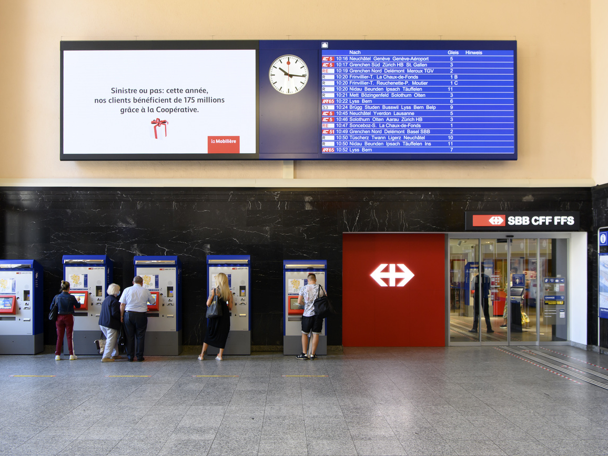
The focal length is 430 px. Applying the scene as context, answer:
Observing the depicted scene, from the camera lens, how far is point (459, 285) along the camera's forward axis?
30.4ft

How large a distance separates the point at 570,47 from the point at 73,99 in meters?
10.1

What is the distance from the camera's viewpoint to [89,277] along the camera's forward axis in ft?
26.0

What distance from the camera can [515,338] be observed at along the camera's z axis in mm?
9254

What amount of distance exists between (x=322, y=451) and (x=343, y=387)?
213 cm

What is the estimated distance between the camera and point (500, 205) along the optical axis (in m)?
8.86

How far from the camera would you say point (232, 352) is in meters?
8.04

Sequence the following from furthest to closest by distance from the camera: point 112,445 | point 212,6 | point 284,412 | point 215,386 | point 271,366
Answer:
point 212,6 → point 271,366 → point 215,386 → point 284,412 → point 112,445

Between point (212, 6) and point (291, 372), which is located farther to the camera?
point (212, 6)

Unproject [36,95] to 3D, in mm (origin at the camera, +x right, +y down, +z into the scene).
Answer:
(-5454, -2686, 8519)

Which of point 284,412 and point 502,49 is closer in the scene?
point 284,412

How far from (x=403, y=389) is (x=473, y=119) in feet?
18.1

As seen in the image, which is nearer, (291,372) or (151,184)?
(291,372)

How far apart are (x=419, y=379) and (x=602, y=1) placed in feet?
27.1

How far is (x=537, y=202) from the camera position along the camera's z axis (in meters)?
8.93

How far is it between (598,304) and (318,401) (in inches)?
258

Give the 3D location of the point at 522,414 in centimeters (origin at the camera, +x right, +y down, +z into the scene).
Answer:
(255, 218, 512)

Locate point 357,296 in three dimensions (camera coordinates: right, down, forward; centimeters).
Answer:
(112, 144, 900)

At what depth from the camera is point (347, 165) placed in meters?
8.75

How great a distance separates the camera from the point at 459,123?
862cm

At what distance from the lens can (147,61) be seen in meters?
8.37

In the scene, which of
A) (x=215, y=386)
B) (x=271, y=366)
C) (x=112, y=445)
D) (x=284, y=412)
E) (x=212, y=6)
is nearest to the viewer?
(x=112, y=445)

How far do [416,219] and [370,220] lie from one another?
96 cm
